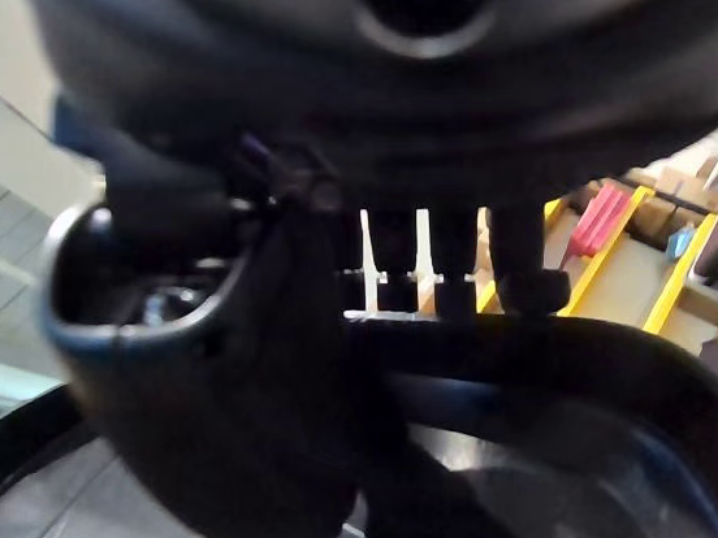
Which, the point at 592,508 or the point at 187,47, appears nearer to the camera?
the point at 187,47

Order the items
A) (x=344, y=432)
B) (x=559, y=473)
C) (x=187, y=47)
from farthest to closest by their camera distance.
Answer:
(x=559, y=473)
(x=344, y=432)
(x=187, y=47)

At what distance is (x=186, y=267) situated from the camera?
0.047m

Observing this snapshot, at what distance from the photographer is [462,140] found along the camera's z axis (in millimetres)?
43

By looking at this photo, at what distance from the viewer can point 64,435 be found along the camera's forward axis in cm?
14.0

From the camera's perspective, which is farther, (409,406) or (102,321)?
(409,406)

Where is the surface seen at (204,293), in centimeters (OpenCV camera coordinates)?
(-1.7, 0.3, 4.4)

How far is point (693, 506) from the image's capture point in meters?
0.072

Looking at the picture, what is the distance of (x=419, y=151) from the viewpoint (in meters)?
0.044

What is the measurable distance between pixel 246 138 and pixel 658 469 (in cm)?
10.0

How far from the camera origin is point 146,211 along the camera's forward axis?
0.046 metres

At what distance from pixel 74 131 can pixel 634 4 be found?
2.40 inches

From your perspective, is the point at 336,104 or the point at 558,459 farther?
the point at 558,459

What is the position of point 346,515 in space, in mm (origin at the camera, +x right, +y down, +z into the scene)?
(-2, 40, 64)

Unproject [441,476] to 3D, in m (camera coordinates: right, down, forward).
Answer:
(0.017, 0.043, 0.079)

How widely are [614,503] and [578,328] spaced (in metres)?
0.038

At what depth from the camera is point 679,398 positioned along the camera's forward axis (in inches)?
3.07

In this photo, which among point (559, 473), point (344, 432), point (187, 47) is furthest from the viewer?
point (559, 473)

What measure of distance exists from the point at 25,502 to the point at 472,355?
139 mm

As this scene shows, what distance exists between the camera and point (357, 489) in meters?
0.070

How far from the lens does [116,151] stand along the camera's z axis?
4.6 centimetres

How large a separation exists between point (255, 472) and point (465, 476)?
5.4 cm

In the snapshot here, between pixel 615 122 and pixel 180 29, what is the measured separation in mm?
45
